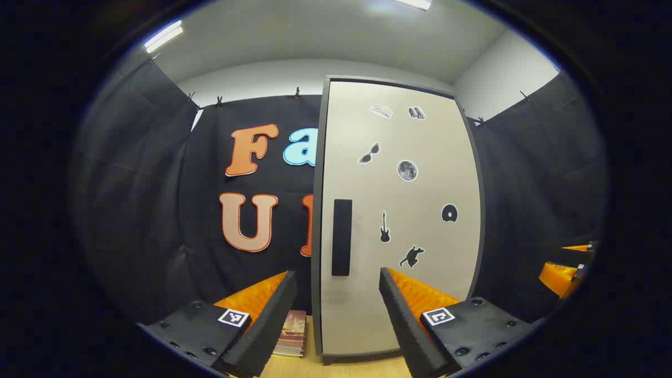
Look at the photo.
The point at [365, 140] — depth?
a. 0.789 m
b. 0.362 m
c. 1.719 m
b

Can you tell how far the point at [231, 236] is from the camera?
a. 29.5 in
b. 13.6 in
a

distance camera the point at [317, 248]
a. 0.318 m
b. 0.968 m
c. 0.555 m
a

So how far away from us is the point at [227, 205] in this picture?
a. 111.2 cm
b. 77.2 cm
b

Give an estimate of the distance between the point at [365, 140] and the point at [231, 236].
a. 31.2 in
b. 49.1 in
a

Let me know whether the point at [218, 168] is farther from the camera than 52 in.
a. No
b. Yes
a

